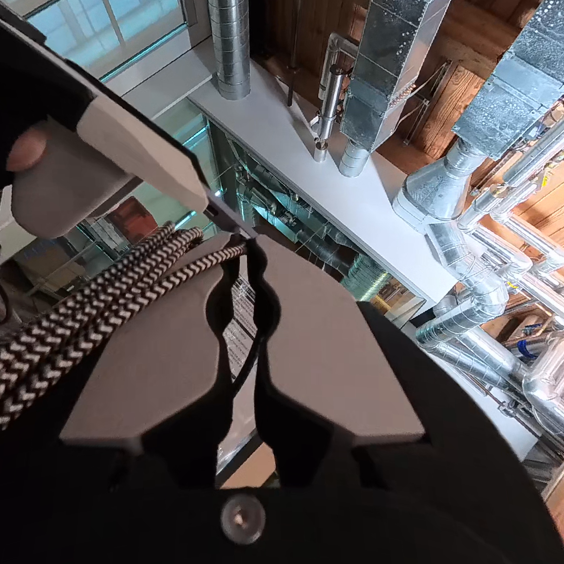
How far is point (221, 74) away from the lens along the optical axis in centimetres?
322.3

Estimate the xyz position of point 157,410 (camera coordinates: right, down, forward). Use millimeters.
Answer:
(-24, 23, 68)

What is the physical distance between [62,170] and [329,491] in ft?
0.44

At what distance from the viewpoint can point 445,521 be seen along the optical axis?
0.180 ft

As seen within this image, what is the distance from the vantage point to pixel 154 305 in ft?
0.30

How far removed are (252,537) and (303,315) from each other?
49 millimetres

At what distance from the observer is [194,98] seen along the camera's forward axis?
345.4 cm

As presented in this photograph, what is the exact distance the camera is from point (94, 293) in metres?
0.08

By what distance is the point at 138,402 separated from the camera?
0.07 m

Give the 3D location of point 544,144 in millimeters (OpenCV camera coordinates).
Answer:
(1261, -691, 1924)

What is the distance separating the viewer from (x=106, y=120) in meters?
0.12

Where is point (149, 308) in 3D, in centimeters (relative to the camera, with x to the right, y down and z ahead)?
(-3.4, 0.6, 9.1)

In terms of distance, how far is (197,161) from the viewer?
167mm

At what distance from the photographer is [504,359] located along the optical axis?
342.0 cm
